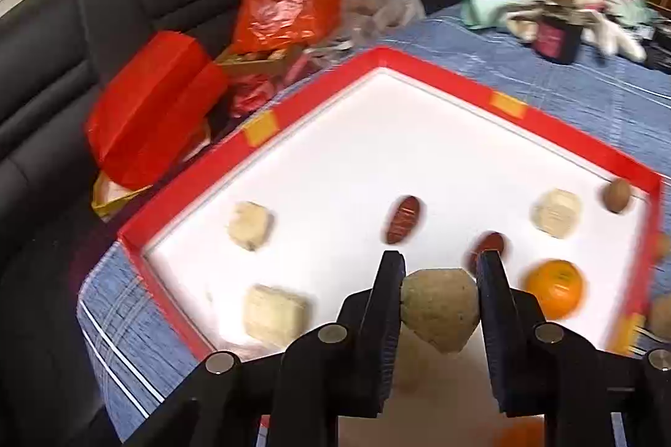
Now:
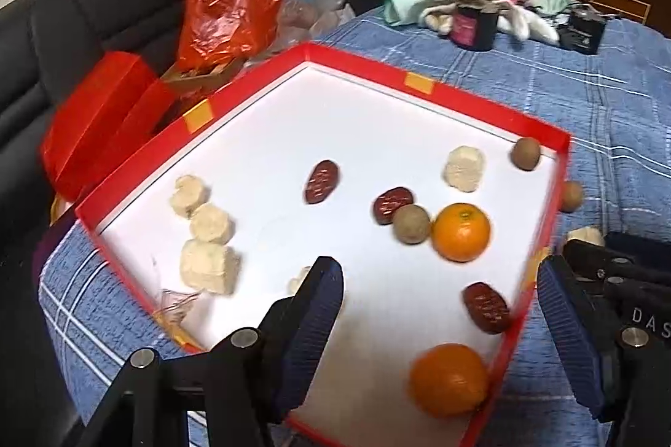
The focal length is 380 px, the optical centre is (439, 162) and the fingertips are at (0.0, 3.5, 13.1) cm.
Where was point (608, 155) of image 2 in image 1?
out of view
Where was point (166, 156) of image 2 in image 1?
[223, 171]
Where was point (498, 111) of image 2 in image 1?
[592, 144]
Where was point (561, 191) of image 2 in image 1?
[653, 242]
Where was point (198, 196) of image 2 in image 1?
[262, 228]
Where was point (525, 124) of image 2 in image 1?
[619, 162]
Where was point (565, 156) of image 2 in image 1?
[657, 201]
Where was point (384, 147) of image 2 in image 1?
[471, 178]
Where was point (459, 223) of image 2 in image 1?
[556, 284]
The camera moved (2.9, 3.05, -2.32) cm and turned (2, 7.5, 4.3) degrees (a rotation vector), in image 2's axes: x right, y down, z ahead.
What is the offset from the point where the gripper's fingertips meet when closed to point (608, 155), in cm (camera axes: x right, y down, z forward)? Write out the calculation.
Same point in image 1: out of view, so can't triangulate
Estimated depth ≈ 31.4 cm
Right of the camera ≈ 14.9 cm
Down from the camera ≈ -0.6 cm
Offset = (right, down, depth) - fingertips = (14.9, -0.6, 31.4) - (0.0, 3.5, 13.1) = (14.9, -4.1, 18.3) cm
If I closed now, would that point be between the fingertips? no
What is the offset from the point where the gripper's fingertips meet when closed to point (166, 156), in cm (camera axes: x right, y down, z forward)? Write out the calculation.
Same point in image 1: (223, 171)
Lens distortion: too large to triangulate
Estimated depth ≈ 22.2 cm
Right of the camera ≈ -19.7 cm
Down from the camera ≈ -0.4 cm
Offset = (right, down, depth) - fingertips = (-19.7, -0.4, 22.2) - (0.0, 3.5, 13.1) = (-19.7, -3.9, 9.1) cm
If I closed now, would that point be between the fingertips? no
